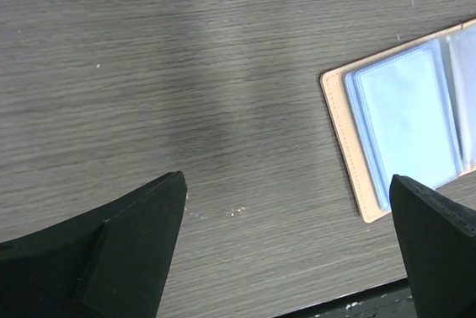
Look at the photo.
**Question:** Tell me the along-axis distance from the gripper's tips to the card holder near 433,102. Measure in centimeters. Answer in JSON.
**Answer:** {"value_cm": 8.8}

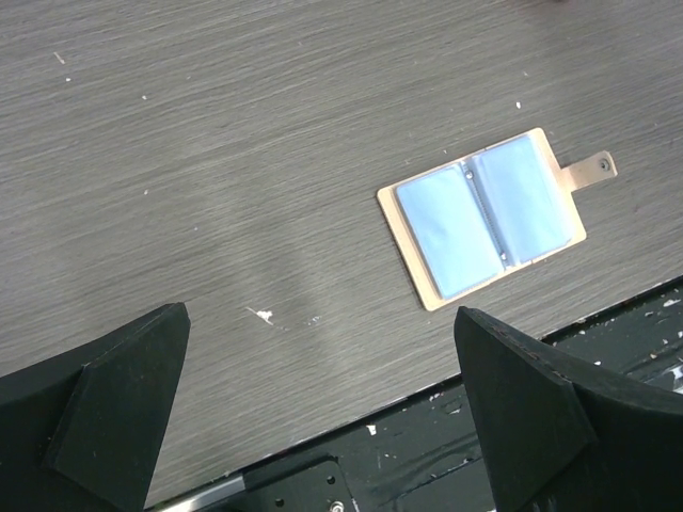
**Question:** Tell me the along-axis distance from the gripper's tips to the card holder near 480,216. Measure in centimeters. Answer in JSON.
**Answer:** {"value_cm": 18.2}

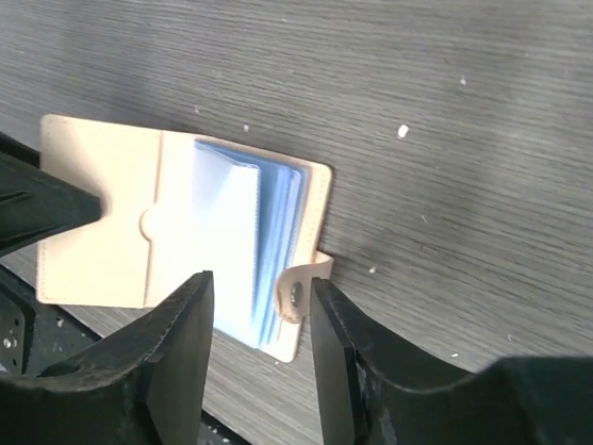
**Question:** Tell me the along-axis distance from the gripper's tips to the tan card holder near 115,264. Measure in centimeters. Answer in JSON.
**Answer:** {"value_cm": 5.9}

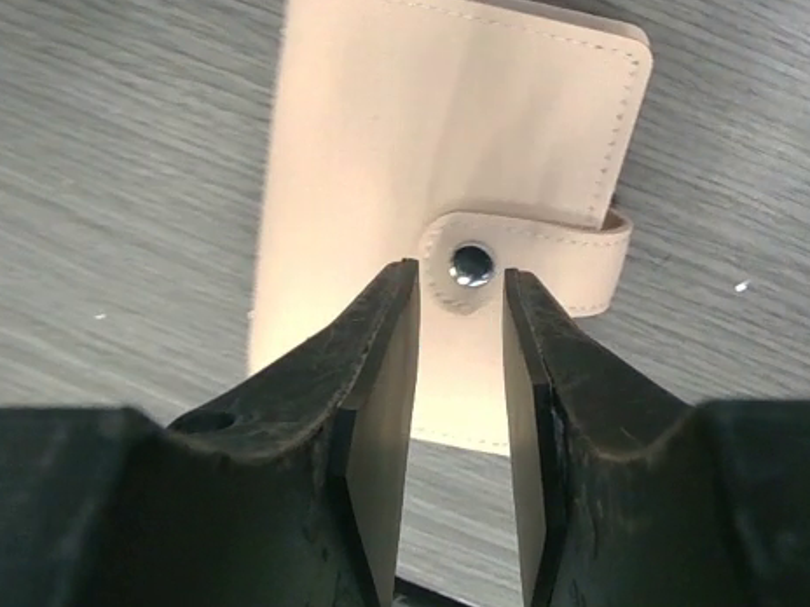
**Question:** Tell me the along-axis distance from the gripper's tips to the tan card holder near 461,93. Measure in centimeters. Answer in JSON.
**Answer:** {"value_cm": 2.6}

